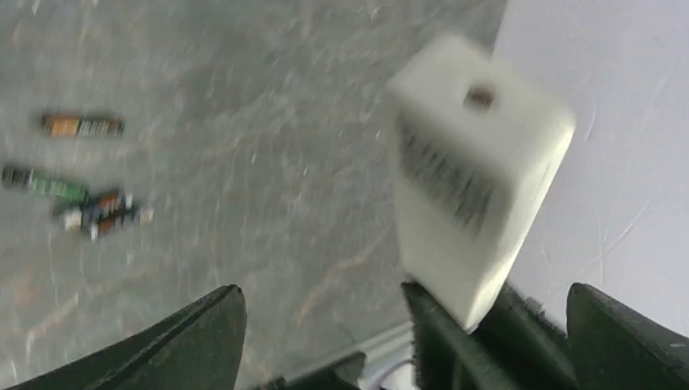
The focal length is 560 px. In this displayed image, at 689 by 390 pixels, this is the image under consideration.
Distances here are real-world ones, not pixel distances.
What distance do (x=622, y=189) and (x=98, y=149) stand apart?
68.2 centimetres

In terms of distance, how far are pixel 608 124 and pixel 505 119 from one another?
75.7 cm

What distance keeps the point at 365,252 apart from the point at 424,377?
0.407 m

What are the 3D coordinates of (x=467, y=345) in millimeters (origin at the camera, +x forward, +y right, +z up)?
(208, 48, -58)

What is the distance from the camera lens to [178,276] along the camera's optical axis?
41.5cm

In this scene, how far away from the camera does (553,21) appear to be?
2.651 ft

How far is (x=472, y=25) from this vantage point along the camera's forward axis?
72.1 cm

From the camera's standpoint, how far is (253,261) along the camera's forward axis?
48.4 centimetres

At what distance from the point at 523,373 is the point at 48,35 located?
10.81 inches

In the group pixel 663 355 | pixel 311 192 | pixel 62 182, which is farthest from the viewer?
pixel 311 192

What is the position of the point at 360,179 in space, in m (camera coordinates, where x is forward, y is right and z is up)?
(0.596, 0.019, 0.016)

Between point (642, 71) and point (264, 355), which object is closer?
point (264, 355)

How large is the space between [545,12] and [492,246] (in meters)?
0.791

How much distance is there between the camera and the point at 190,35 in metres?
0.363

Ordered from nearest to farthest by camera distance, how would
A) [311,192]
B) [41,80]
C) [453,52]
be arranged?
[453,52] < [41,80] < [311,192]

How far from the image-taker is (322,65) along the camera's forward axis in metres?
0.483

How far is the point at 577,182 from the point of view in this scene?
0.787 m

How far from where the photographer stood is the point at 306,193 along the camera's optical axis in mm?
520

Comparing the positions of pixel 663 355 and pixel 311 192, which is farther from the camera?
pixel 311 192

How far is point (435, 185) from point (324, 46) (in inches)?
14.80

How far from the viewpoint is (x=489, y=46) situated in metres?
0.800

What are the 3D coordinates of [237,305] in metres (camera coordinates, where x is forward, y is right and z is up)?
(0.145, -0.027, -0.028)

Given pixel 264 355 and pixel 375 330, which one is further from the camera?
pixel 375 330
